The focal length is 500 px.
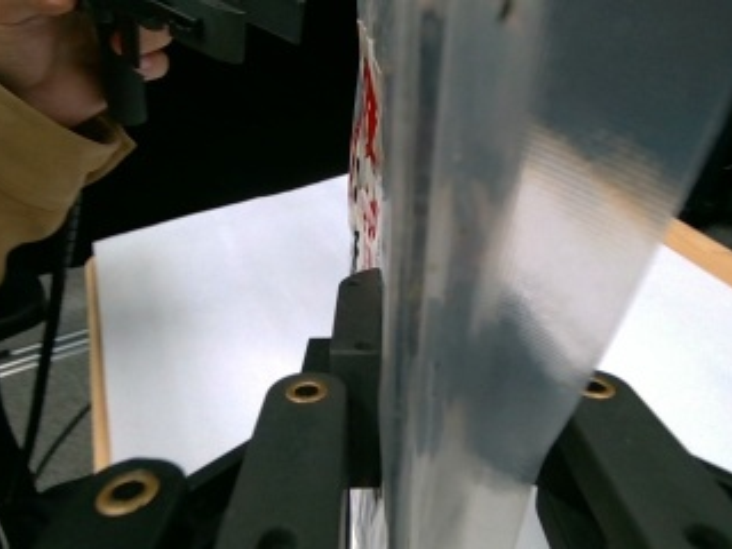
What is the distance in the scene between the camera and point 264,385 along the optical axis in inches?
14.68

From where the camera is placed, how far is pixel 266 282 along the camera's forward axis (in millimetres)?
463

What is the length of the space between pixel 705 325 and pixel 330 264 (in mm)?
324

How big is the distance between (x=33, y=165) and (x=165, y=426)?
19.0cm

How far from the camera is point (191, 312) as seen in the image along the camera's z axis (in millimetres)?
437

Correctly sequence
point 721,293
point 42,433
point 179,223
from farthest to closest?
1. point 42,433
2. point 179,223
3. point 721,293

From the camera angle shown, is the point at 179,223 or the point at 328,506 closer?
the point at 328,506

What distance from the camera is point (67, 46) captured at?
28.9 cm

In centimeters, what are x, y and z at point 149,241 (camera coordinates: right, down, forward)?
(-22.3, -3.4, 52.0)

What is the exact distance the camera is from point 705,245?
1.630 ft

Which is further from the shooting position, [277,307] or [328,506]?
[277,307]

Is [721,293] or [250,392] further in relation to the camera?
[721,293]

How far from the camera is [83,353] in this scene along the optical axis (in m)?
1.313

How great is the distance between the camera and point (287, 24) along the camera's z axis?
27.2 cm

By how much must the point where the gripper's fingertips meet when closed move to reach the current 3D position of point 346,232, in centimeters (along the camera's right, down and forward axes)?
(-3.2, -5.0, 40.3)

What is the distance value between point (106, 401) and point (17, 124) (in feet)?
0.658

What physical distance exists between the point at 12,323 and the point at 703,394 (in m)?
0.556

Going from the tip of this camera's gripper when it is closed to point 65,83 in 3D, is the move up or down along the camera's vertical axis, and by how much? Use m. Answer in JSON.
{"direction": "up", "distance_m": 0.119}

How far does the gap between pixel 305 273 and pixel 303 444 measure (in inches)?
16.15

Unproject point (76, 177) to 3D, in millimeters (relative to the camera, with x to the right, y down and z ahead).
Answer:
(-186, -63, 323)

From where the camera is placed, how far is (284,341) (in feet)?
1.330

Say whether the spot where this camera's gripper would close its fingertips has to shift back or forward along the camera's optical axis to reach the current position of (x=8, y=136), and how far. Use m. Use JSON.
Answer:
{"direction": "forward", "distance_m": 0.179}

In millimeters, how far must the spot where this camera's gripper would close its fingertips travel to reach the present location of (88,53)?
300

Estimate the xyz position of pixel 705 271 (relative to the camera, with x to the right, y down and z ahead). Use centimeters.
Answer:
(30.9, -0.3, 44.1)

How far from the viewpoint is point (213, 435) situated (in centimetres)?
34.2

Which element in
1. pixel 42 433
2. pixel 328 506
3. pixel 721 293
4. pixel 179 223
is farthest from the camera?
pixel 42 433

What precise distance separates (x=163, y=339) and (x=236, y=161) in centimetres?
50.4
